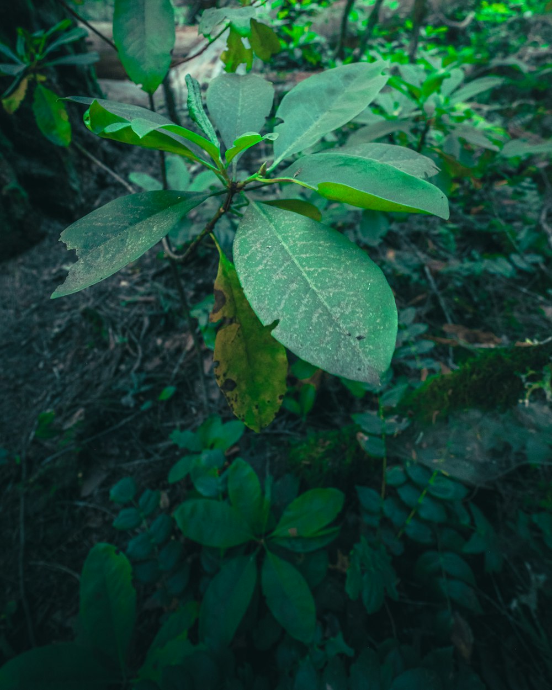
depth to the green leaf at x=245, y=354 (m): 0.35
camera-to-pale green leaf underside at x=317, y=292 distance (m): 0.28
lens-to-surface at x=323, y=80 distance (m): 0.37
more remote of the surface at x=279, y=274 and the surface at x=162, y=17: surface at x=162, y=17
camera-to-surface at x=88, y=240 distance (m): 0.30
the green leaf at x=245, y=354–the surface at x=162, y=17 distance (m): 0.31
